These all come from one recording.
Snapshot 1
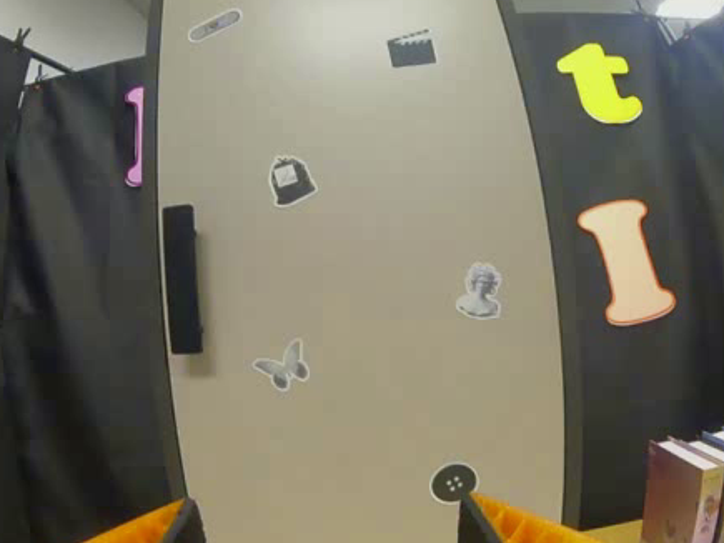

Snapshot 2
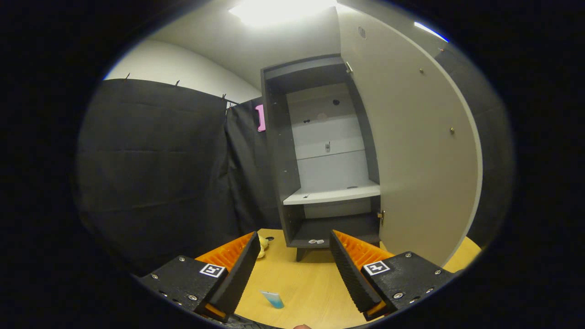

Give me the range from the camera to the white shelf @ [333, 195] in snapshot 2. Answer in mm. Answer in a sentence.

Looking through the camera, the white shelf @ [333, 195] in snapshot 2 is about 478 millimeters away.

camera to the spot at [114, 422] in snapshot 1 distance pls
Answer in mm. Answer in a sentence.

The spot at [114, 422] in snapshot 1 is at a depth of 1205 millimeters.

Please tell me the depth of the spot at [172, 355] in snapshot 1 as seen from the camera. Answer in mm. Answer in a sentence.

The camera sees the spot at [172, 355] in snapshot 1 at a depth of 468 millimeters.

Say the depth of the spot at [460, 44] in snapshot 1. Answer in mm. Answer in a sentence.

The scene depth at the spot at [460, 44] in snapshot 1 is 458 millimeters.

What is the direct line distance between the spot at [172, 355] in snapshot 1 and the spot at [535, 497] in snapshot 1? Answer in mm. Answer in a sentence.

As the crow flies, the spot at [172, 355] in snapshot 1 to the spot at [535, 497] in snapshot 1 is 355 millimeters.

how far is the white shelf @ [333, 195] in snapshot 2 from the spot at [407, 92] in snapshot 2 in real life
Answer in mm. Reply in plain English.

Straight-line distance, the spot at [407, 92] in snapshot 2 to the white shelf @ [333, 195] in snapshot 2: 403 millimeters.

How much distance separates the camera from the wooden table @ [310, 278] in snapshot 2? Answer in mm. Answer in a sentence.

The distance from the camera to the wooden table @ [310, 278] in snapshot 2 is 386 millimeters.

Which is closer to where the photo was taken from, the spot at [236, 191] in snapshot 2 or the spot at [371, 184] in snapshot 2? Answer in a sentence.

Of the spot at [236, 191] in snapshot 2 and the spot at [371, 184] in snapshot 2, the lower depth value goes to the spot at [371, 184] in snapshot 2.

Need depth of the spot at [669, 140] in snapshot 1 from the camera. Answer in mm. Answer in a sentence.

The spot at [669, 140] in snapshot 1 has a depth from the camera of 1065 millimeters.

